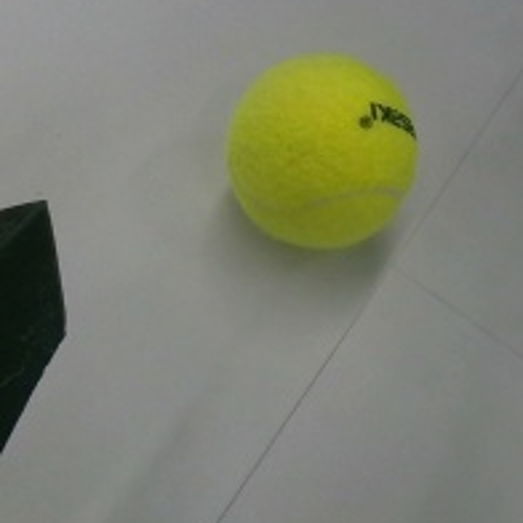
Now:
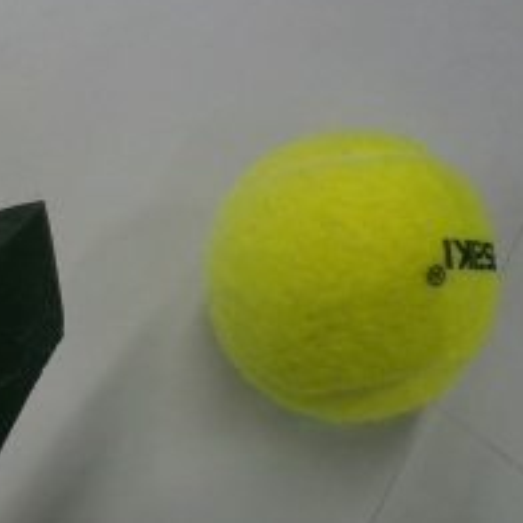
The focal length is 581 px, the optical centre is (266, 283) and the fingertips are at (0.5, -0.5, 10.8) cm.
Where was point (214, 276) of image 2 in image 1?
[231, 143]
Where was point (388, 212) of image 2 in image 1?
[336, 85]
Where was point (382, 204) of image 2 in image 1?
[333, 81]
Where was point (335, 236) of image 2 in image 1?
[303, 100]
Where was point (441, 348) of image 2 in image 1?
[374, 170]
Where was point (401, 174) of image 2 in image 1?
[345, 68]
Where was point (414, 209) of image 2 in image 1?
[352, 84]
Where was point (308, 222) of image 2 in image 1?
[288, 94]
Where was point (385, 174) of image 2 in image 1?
[335, 68]
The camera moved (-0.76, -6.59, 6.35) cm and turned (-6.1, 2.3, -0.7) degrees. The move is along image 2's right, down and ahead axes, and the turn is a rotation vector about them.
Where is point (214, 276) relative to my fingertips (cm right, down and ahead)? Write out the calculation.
In image 1: (231, 143)
Lens distortion: small
With the camera's turn undone = (231, 143) rotated by (6.1, -2.3, 0.7) degrees = (208, 74)
Shift in y = 74 - 276 = -202 px
Pixels from centre = 74 - 283 = -209 px
Depth = (focal length × move down - pixels from centre × move ahead) / shift = (581 × (-6.59) - (-209) × 6.35) / (-202) = (-3828.79 - (-1327.15)) / (-202) = -2501.64 / (-202) = 12.4 cm
Right of the camera = (x - centre x) × depth / focal length = (214 - 266) × 12.4 / 581 = -1.1 cm
Down from the camera = (y - centre y) × depth / focal length = (276 - 283) × 12.4 / 581 = -0.1 cm
From the fingertips = (right, down, depth) - fingertips = (-1.1, -0.1, 12.4) - (0.5, -0.5, 10.8) = (-1.6, 0.4, 1.6) cm
Would closing now pinch that exact spot? maybe
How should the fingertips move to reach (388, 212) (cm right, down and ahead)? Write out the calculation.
In image 1: (336, 85)
Lens distortion: small
With the camera's turn undone = (336, 85) rotated by (6.1, -2.3, 0.7) degrees = (318, 15)
Shift in y = 15 - 212 = -197 px
Pixels from centre = 15 - 283 = -268 px
Depth = (focal length × move down - pixels from centre × move ahead) / shift = (581 × (-6.59) - (-268) × 6.35) / (-197) = (-3828.79 - (-1701.8)) / (-197) = -2126.99 / (-197) = 10.8 cm
Right of the camera = (x - centre x) × depth / focal length = (388 - 266) × 10.8 / 581 = 2.3 cm
Down from the camera = (y - centre y) × depth / focal length = (212 - 283) × 10.8 / 581 = -1.3 cm
From the fingertips = (right, down, depth) - fingertips = (2.3, -1.3, 10.8) - (0.5, -0.5, 10.8) = (1.8, -0.8, 0.0) cm
Would closing now pinch that exact spot? yes
